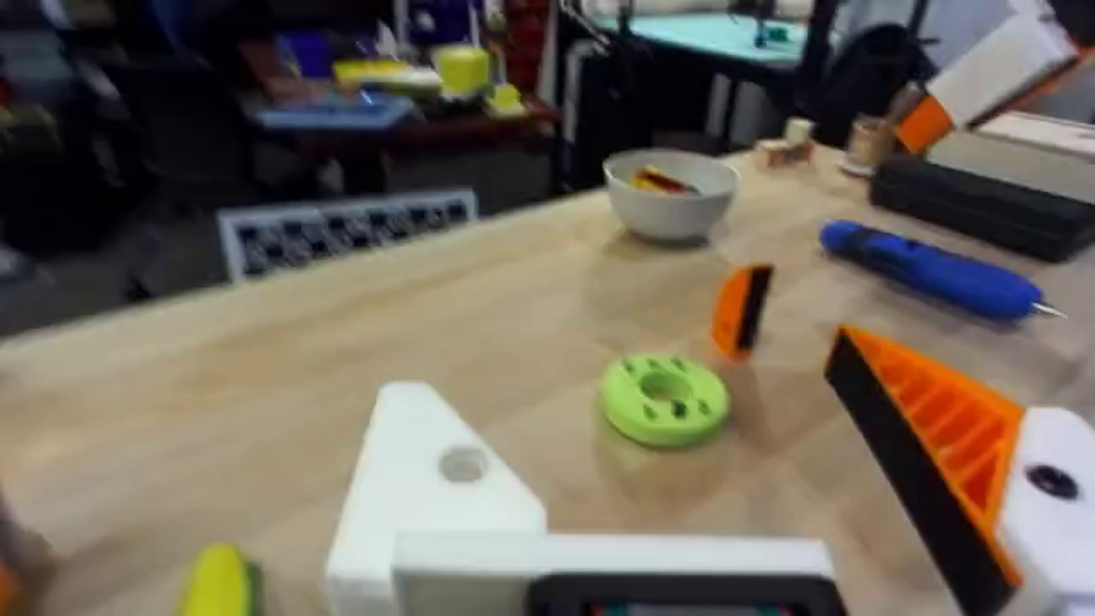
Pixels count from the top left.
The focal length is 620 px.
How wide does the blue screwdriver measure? 47 mm.
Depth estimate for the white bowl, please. 705 mm.
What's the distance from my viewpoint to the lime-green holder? 463 mm.
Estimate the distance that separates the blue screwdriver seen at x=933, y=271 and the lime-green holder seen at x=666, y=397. 326 mm.
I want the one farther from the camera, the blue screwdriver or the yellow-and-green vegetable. The blue screwdriver.
